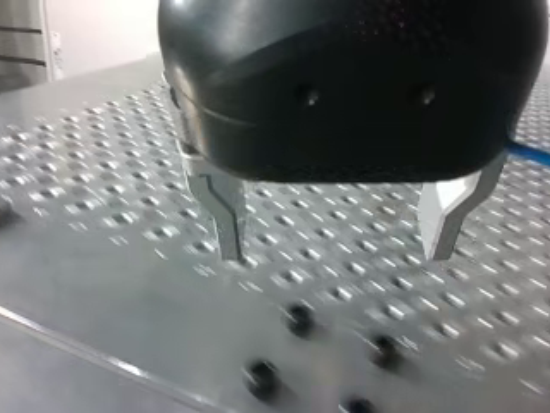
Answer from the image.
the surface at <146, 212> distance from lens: 0.238m
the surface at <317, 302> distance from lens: 0.192m
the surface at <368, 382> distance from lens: 0.158m
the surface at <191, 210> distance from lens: 0.244m
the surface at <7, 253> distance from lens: 0.200m
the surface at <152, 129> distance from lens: 0.330m
